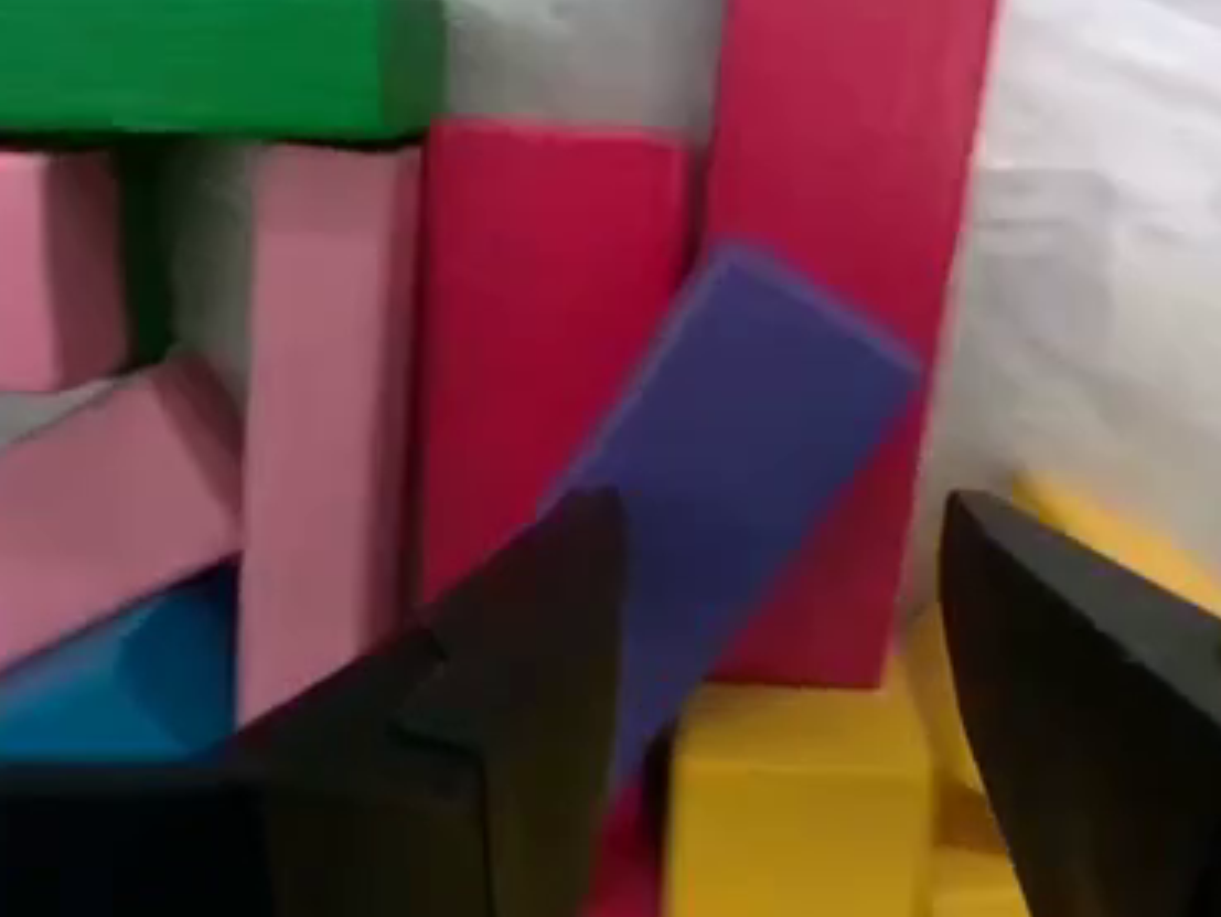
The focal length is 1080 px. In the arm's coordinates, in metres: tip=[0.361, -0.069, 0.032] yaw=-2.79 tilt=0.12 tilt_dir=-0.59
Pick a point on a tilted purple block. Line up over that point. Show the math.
Tilted purple block: at (729, 465)
Going straight down, the gripper lands at: (794, 497)
Gap right in the picture: about -0.007 m
Gap up in the picture: about 0.004 m
Picture right, in the arm's axes = (cos(yaw), sin(yaw)) = (cos(-2.79), sin(-2.79)) = (-0.939, -0.344)
Picture up, in the arm's axes = (-sin(yaw), cos(yaw)) = (0.344, -0.939)
Move = gap right * picture right + gap up * picture up = -0.007 * (-0.939, -0.344) + 0.004 * (0.344, -0.939) = (0.008, -0.001) m
Target = tip + move = (0.361, -0.069) + (0.008, -0.001) = (0.369, -0.070) m
Length of the move = sqrt(0.008^2 + (-0.001)^2) = 0.008 m
Already lined up (within 0.02 m)? 0.008 < 0.02, so yes
